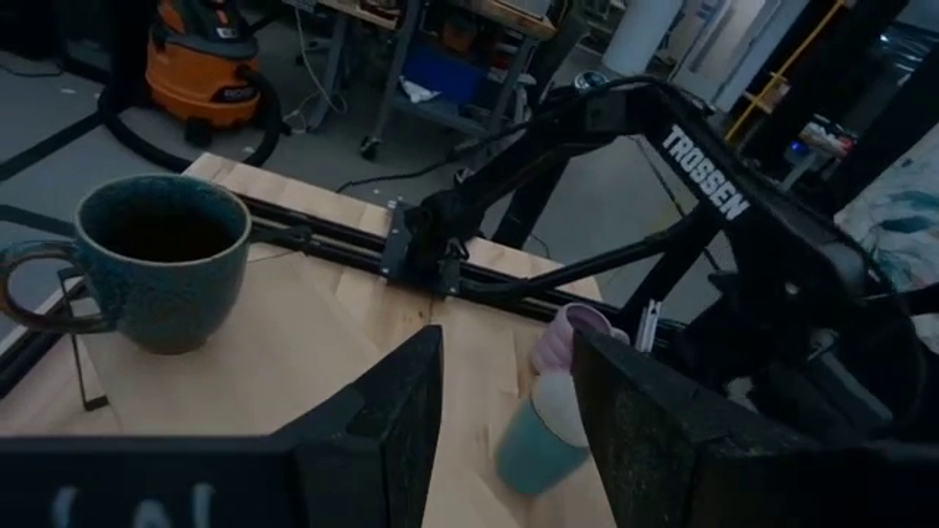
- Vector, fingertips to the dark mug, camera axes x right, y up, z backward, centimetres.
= [-25.0, 3.5, -25.0]
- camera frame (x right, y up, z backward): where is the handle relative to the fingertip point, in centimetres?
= [-26.6, 2.9, -15.9]
